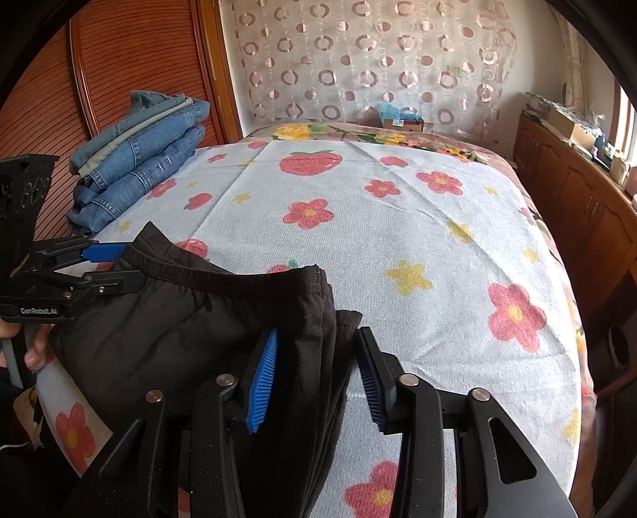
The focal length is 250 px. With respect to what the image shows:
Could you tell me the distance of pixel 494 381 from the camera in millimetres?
110

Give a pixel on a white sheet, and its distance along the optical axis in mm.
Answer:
(378, 239), 191 mm

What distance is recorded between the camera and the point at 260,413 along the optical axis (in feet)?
0.257

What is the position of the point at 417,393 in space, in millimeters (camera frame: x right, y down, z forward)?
(33, 37, 70)

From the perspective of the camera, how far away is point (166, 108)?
283mm

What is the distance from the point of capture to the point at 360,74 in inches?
54.79

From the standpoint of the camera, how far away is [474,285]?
0.156 meters

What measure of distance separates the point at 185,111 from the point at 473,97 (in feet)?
6.292

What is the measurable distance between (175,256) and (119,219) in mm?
191

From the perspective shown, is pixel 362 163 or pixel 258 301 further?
pixel 362 163

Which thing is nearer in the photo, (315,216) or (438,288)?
(438,288)

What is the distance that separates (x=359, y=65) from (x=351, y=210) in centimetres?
188.2

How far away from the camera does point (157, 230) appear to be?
19.7cm

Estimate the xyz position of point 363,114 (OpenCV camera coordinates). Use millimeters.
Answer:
(369, -1258, 1630)

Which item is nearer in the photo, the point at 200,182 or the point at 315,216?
the point at 315,216

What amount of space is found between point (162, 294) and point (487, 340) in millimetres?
223

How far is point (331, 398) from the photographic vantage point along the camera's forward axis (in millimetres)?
110

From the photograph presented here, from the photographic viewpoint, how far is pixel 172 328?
5.63 inches
